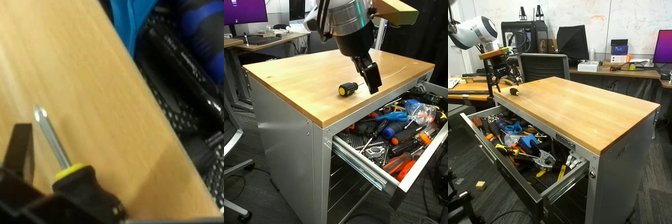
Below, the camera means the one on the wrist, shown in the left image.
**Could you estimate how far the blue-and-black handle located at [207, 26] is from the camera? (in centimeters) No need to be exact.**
Roughly 30 centimeters.

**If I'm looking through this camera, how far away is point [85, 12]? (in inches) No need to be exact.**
Roughly 9 inches.

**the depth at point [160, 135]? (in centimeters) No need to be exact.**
Roughly 20 centimeters.

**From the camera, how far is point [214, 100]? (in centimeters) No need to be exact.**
Roughly 30 centimeters.

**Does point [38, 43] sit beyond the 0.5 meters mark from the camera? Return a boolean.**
False

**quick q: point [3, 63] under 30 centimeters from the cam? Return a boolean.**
True

